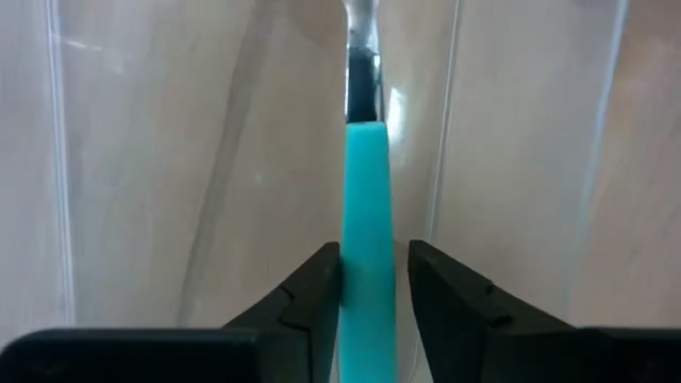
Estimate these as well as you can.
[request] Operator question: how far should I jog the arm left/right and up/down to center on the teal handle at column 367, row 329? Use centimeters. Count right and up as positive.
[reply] (-0.3, -1.2)
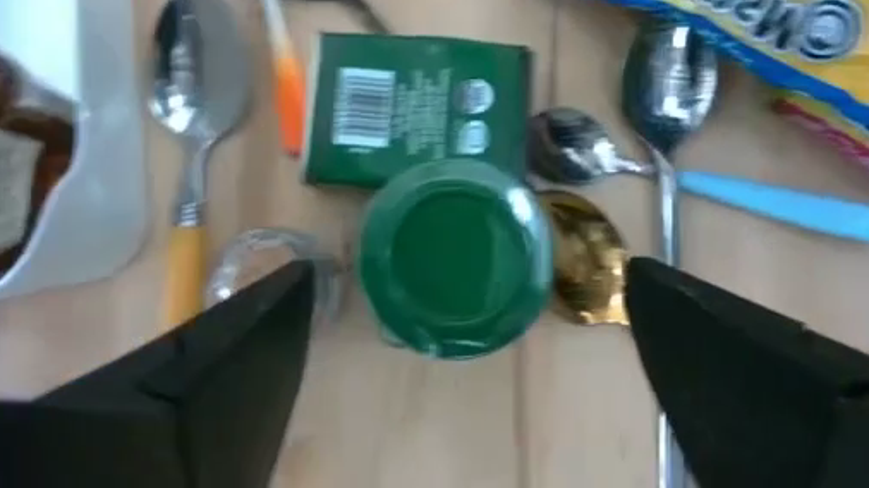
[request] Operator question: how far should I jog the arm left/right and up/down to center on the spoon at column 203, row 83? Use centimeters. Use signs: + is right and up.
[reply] (-9.6, 1.8)
